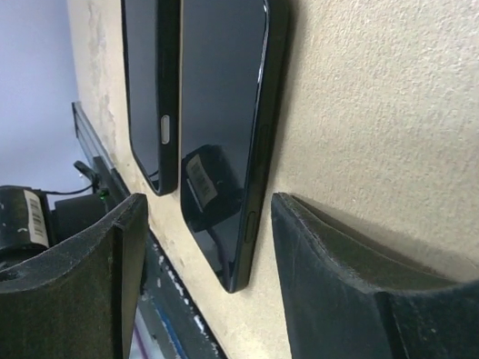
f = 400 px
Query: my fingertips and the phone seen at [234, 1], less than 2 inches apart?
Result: no
